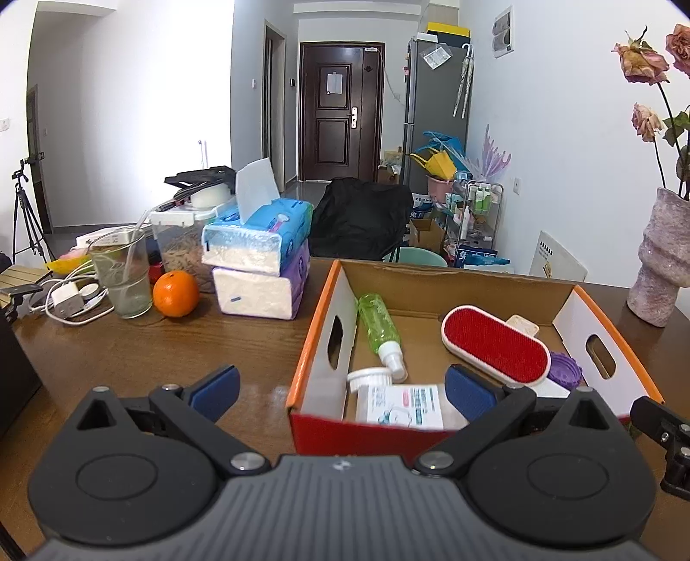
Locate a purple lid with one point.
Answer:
(565, 367)

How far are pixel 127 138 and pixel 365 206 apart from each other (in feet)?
7.995

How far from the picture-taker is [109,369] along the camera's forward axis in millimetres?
290

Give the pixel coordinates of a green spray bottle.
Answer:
(380, 330)

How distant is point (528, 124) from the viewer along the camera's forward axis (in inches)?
54.35

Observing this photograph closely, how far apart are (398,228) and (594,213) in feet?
2.944

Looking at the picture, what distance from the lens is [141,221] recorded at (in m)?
0.378

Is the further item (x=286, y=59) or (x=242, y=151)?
(x=286, y=59)

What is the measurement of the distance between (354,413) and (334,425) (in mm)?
90

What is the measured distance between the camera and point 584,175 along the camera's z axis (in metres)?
0.953

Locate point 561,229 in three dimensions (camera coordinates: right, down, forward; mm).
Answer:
(937, -252, 1140)

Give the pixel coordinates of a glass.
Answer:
[123,276]

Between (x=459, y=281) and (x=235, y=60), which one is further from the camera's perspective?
(x=235, y=60)

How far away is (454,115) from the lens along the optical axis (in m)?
2.464

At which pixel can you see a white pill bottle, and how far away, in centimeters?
(397,401), 23.2 centimeters

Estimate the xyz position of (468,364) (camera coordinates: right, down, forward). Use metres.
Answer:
(0.135, 0.083, 0.326)

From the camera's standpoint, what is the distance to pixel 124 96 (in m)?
2.070

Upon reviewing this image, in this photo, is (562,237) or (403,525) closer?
(403,525)

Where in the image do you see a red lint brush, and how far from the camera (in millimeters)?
(496, 345), 302 millimeters

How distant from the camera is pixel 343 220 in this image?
1677 millimetres

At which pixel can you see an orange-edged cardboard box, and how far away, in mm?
(321,328), 276 mm

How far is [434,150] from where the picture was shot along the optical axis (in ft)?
7.879

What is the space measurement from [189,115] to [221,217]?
2.536 meters
